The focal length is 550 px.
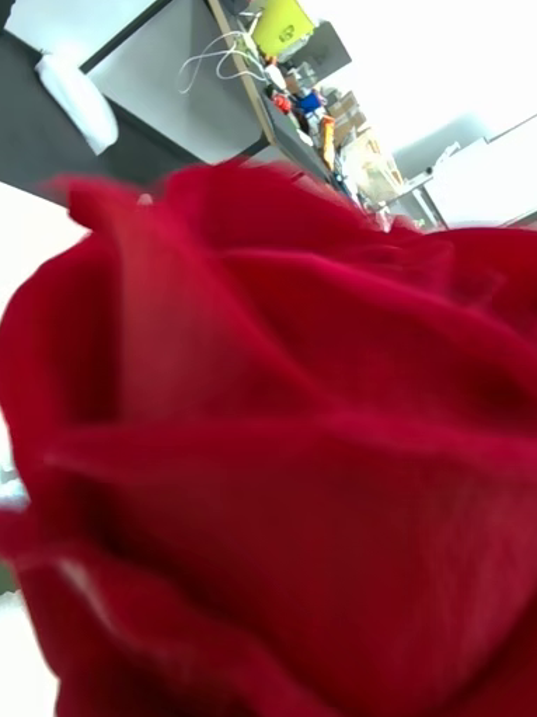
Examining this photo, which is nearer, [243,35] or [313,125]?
[243,35]

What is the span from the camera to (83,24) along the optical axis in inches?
79.50

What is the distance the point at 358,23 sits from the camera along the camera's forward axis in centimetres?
235.8

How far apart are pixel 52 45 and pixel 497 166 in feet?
9.901

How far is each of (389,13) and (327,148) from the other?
68.2 cm

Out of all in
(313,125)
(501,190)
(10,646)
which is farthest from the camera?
(501,190)

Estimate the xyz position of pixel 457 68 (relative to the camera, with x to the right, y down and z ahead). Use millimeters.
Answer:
(992, -1526, 2803)

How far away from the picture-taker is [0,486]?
404mm

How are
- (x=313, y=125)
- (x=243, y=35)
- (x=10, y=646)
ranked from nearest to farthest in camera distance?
1. (x=10, y=646)
2. (x=243, y=35)
3. (x=313, y=125)

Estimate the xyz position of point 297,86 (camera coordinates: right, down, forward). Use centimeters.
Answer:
(12.4, -114.3, 227.2)

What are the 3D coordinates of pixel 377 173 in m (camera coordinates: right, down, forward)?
(0.560, -0.949, 2.775)

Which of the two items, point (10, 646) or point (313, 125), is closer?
point (10, 646)

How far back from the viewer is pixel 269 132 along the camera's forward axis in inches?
70.28

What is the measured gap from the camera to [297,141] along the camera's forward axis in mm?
1999

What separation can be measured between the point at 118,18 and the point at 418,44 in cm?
140.9

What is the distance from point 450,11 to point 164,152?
149.5 cm

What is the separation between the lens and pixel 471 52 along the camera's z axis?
107.22 inches

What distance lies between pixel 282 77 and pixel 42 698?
2.307 m

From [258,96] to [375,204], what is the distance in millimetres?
1328

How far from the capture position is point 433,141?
11.022 feet

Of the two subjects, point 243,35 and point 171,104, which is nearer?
point 243,35

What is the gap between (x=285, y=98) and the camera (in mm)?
1963

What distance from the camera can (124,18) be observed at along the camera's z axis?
80.27 inches
